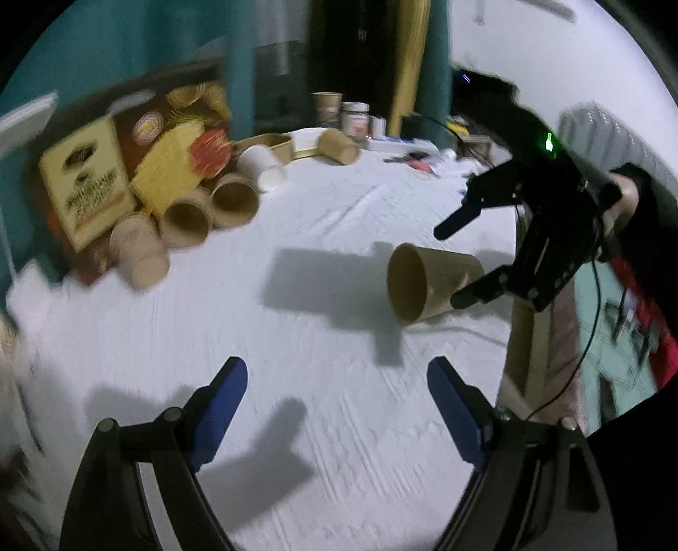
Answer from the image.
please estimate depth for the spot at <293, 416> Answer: 0.19 m.
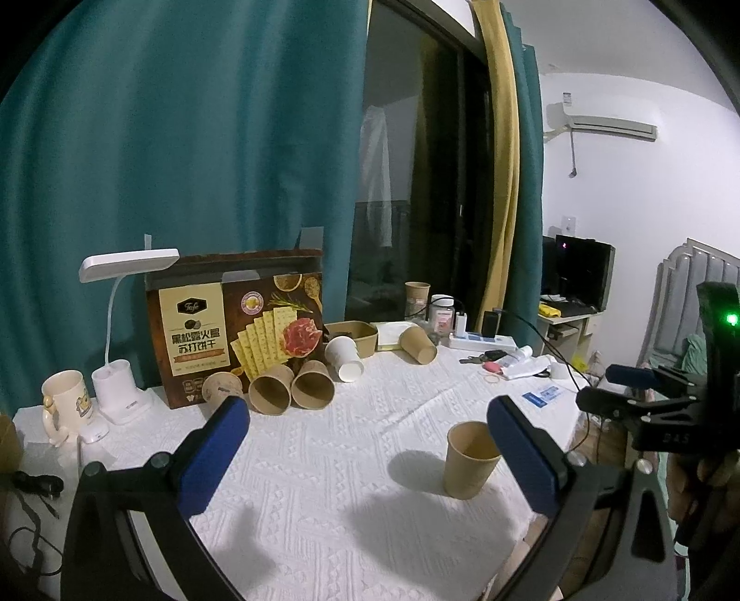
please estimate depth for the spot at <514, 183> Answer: 0.99 m.
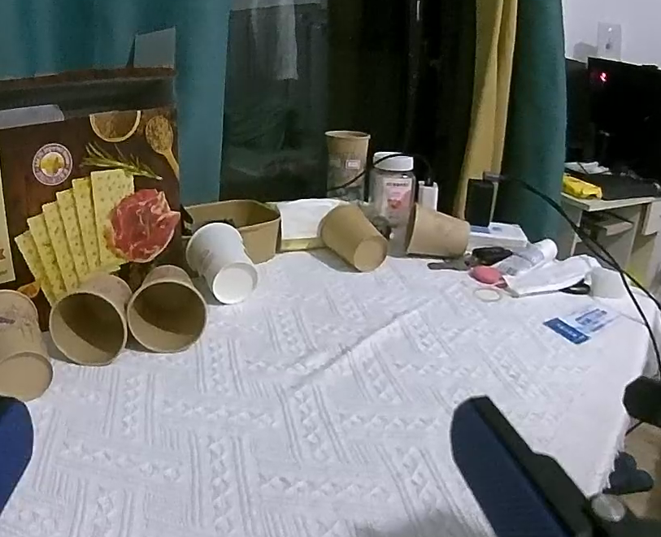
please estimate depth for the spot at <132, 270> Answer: 0.52 m.
